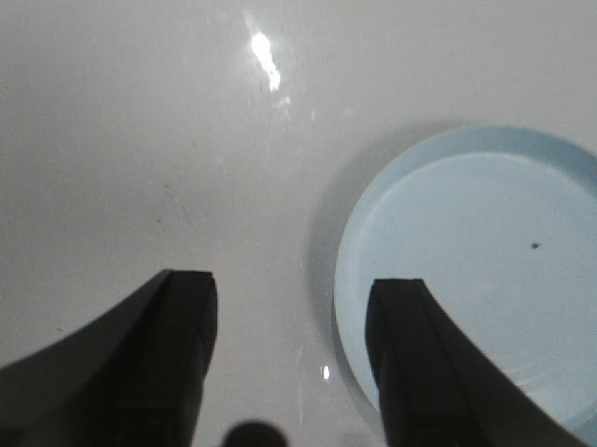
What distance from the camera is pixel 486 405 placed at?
7.1 cm

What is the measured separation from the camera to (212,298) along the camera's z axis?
0.107 metres

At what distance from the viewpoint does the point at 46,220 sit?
25.7 centimetres

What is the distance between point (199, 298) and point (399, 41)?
0.231 m

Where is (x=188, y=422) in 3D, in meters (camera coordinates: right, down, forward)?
(-0.019, 0.038, 0.080)

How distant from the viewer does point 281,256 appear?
257 mm

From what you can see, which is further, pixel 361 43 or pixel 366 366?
pixel 361 43

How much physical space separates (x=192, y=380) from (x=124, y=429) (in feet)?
0.045

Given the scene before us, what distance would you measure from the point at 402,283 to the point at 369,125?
173mm

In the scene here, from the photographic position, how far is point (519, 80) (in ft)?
0.913

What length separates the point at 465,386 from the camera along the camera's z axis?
0.250ft

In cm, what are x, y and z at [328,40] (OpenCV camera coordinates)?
(1.8, -9.9, 28.0)

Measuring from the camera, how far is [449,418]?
2.74 inches

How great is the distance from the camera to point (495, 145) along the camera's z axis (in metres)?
0.268

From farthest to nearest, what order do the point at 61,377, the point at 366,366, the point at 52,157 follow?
the point at 52,157
the point at 366,366
the point at 61,377

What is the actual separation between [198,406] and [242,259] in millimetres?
168

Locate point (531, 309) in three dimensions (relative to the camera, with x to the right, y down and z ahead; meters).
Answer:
(0.129, 0.060, 0.257)

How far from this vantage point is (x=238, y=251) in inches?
10.12

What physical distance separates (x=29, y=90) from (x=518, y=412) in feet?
0.957

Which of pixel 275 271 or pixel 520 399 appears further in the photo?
pixel 275 271

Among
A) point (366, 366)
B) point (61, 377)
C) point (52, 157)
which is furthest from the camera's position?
point (52, 157)

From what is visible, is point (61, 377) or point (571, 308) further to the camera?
point (571, 308)

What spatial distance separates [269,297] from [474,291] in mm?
115
